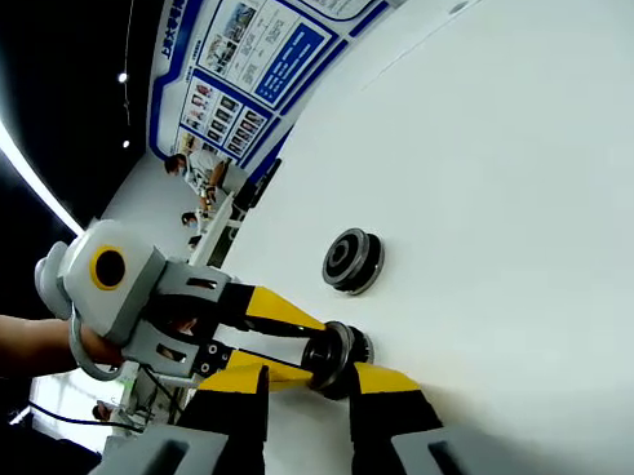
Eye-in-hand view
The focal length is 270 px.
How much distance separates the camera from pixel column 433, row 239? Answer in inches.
5.6 inches.
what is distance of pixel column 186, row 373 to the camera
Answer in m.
0.130 metres.
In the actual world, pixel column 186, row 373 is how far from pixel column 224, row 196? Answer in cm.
243.1 centimetres.
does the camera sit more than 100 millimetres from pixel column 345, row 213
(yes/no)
Yes.
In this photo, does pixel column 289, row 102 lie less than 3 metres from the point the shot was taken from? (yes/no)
Yes.
